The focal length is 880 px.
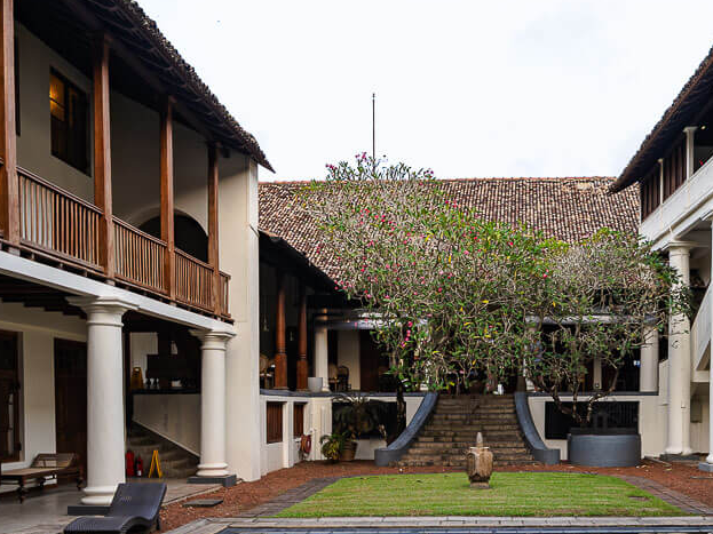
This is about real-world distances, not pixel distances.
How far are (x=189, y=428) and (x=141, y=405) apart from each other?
117 centimetres

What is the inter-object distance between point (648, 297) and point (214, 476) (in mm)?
11016

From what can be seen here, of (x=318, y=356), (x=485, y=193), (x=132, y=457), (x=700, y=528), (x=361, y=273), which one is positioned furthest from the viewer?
(x=485, y=193)

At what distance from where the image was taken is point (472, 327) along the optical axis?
1966cm

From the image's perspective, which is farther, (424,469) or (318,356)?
(318,356)

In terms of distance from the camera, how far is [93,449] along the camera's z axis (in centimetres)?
1247

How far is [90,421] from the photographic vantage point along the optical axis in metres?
12.5

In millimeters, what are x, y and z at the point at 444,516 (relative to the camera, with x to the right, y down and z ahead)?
(1252, 3521, 12149)

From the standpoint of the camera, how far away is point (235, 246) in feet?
58.9

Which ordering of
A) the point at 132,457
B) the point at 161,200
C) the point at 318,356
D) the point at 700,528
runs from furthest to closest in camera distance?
the point at 318,356, the point at 132,457, the point at 161,200, the point at 700,528

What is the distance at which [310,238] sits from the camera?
29450 mm

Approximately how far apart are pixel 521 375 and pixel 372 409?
4198 millimetres

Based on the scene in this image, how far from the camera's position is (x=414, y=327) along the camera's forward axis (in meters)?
20.3

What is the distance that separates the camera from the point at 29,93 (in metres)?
15.3

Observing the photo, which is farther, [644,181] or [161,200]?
[644,181]

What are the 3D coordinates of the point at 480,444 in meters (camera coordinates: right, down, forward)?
(2.34, 3.34, 16.22)

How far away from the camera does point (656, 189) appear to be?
24.9 m

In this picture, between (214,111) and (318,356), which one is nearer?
(214,111)

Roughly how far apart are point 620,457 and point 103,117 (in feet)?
45.9

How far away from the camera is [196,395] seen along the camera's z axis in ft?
65.2

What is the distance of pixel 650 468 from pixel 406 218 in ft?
27.2

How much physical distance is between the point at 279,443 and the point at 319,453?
285 centimetres

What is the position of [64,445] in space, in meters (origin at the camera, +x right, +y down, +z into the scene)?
(-5.61, 3.50, 17.45)
